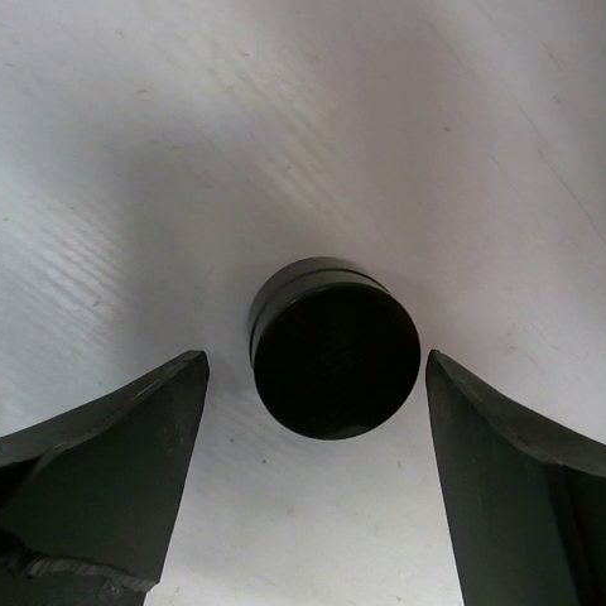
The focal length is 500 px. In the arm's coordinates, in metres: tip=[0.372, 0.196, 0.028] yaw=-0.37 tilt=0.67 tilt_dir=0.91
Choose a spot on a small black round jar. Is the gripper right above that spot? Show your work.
Small black round jar: pixel (332, 364)
Spot straight below the gripper: (315, 365)
Offset right in the image ≈ 0.002 m
Offset up in the image ≈ 0.007 m
Image right, in the arm's axes = (cos(yaw), sin(yaw)) = (cos(-0.37), sin(-0.37)) = (0.932, -0.362)
Image up, in the arm's axes = (-sin(yaw), cos(yaw)) = (0.362, 0.932)
Move = offset right × image right + offset up × image up = 0.002 × (0.932, -0.362) + 0.007 × (0.362, 0.932) = (0.004, 0.006) m
New position = tip + move = (0.372, 0.196) + (0.004, 0.006) = (0.376, 0.202) m
Length of the move = √(0.004² + 0.006²) = 0.007 m
Lined up (within 0.02 m)? 0.007 < 0.02, so yes
